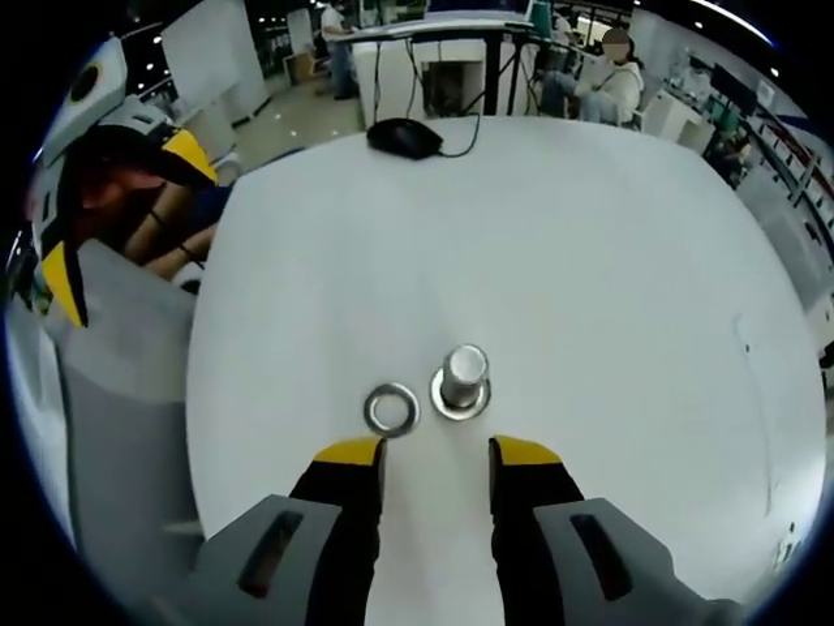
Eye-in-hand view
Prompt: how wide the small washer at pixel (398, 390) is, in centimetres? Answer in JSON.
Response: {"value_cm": 3.5}

